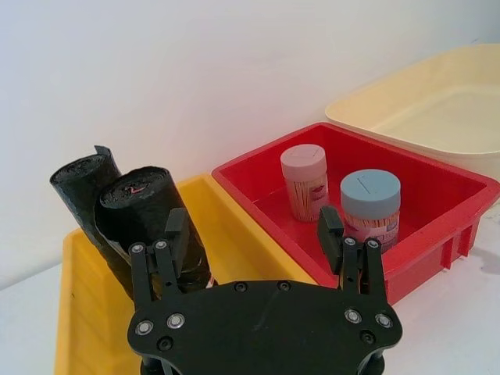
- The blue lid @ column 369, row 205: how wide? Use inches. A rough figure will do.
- Around 2 inches.
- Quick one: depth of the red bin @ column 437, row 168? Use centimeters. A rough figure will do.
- Around 32 centimeters.
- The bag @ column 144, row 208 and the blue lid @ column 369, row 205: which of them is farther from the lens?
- The blue lid.
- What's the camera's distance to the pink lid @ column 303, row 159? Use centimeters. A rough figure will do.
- Around 36 centimeters.
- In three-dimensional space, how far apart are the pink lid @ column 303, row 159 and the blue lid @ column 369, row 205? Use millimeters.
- Around 111 millimeters.
